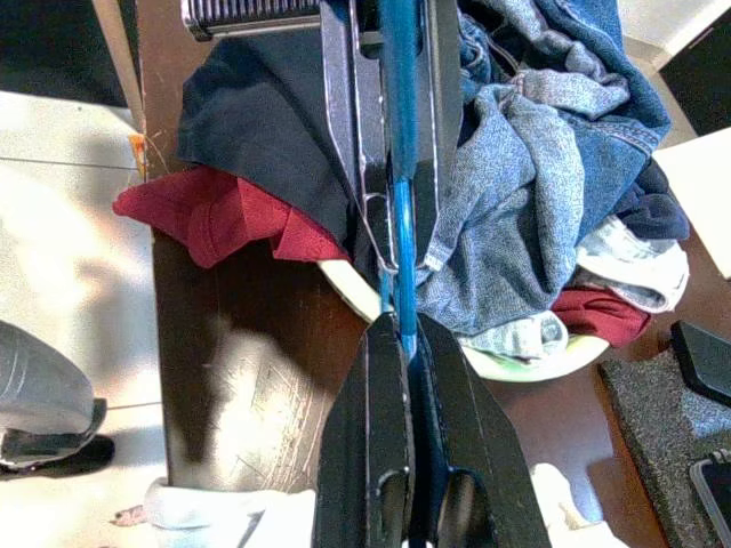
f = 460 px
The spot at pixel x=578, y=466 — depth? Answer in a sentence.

It's roughly 31.6 centimeters from the lens.

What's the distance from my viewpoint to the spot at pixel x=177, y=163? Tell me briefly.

About 25.8 centimeters.

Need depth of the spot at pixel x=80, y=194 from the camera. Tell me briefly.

Maybe 97.1 centimeters.

